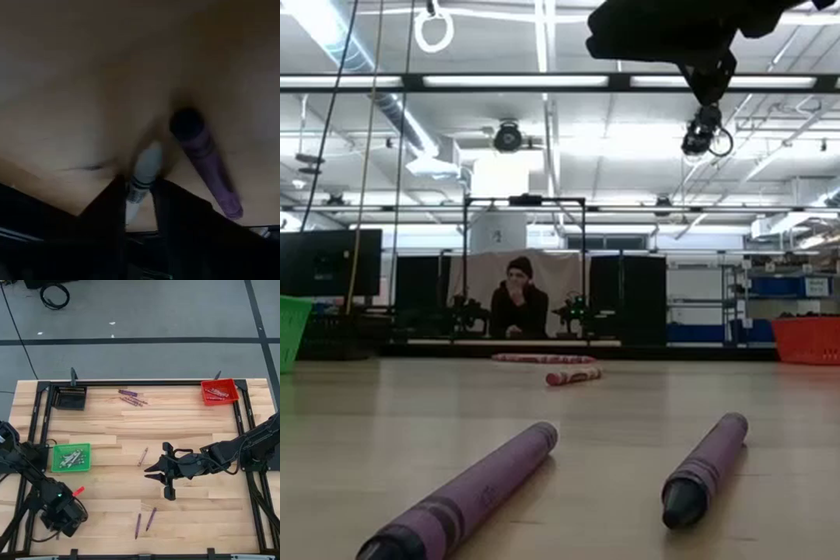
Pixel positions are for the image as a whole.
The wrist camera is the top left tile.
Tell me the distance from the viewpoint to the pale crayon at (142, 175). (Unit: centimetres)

9.9

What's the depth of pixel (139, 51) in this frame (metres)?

0.049

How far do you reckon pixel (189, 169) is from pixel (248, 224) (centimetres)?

9.6

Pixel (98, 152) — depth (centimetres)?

8.7

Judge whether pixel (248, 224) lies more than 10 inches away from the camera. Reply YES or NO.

NO.

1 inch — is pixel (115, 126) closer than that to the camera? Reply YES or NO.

NO.

